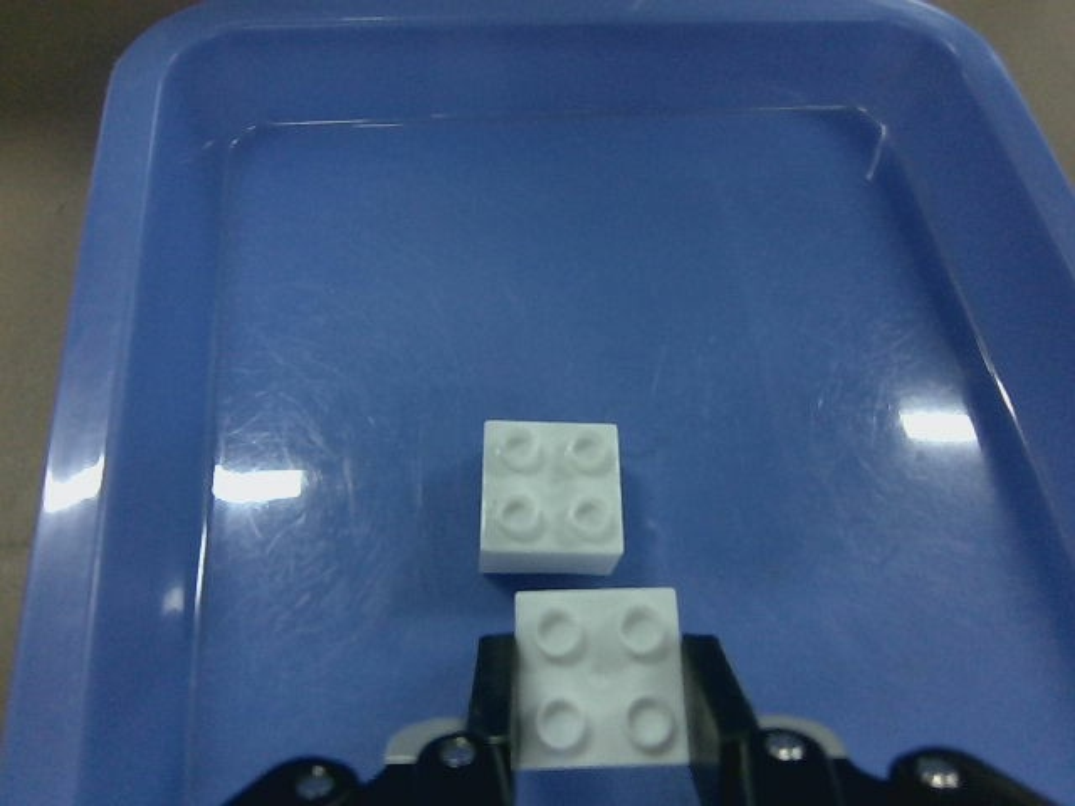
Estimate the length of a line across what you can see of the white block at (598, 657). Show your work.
True span: about 3.2 cm
Endpoints: (597, 590), (602, 766)
Span in the image = sqrt((602 - 597)^2 + (766 - 590)^2) = 176 px
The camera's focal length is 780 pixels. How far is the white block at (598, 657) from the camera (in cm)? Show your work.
Distance from the camera = focal length * true span / span in the image = 780 * 3.2 / 176 = 14.2 cm
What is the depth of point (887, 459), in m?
0.210
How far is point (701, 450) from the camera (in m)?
0.207
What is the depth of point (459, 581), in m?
0.186
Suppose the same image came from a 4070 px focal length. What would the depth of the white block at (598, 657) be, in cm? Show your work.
Distance from the camera = focal length * true span / span in the image = 4070 * 3.2 / 176 = 74.0 cm
